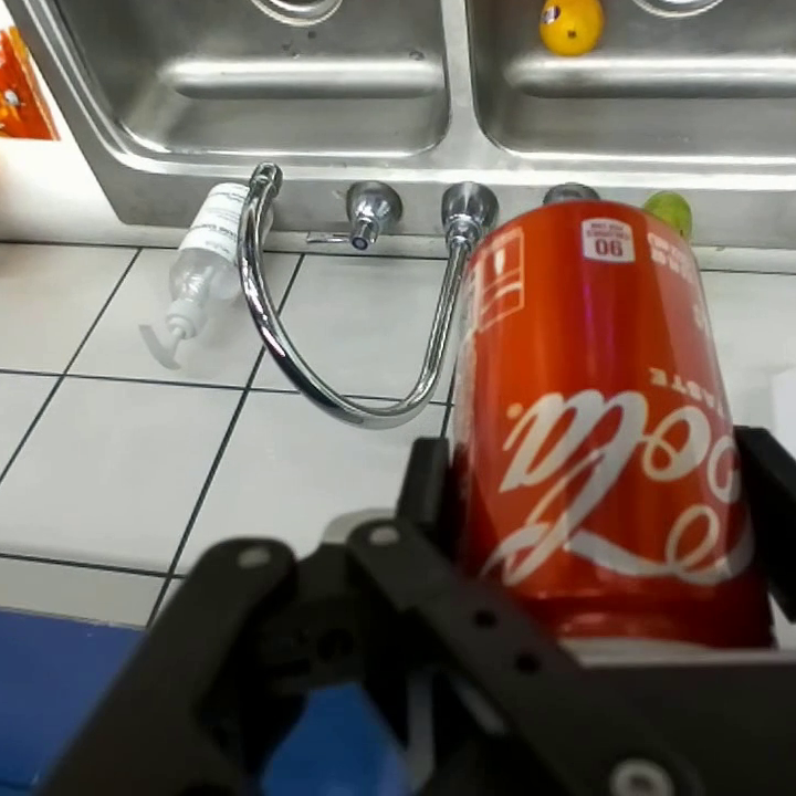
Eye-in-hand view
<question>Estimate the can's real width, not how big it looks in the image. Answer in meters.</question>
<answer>about 0.051 m</answer>
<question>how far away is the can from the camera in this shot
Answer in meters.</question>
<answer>about 0.148 m</answer>
